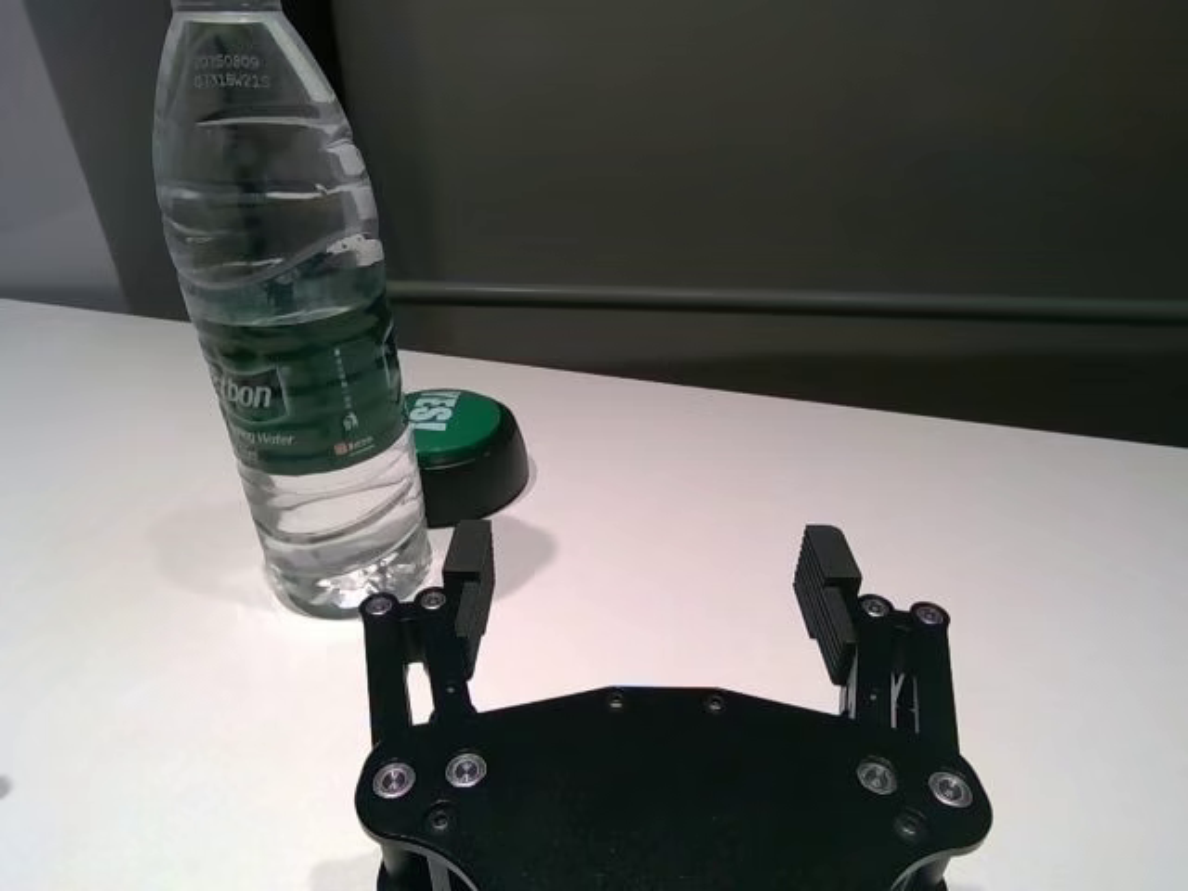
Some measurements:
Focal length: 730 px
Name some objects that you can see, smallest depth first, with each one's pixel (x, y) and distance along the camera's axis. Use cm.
1. clear plastic water bottle: [266, 201], 20.0 cm
2. green push button: [470, 448], 33.4 cm

